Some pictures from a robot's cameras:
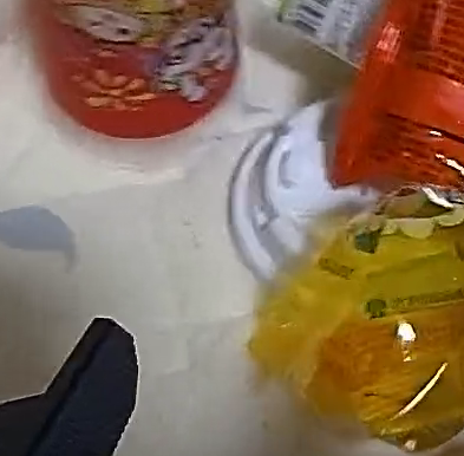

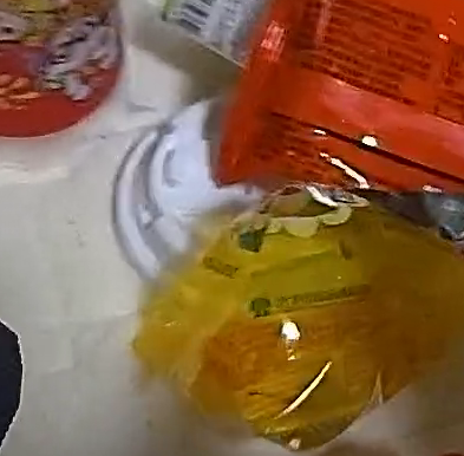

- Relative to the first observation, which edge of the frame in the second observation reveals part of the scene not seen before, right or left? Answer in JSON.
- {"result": "right"}
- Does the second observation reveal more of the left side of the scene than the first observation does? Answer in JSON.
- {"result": "no"}
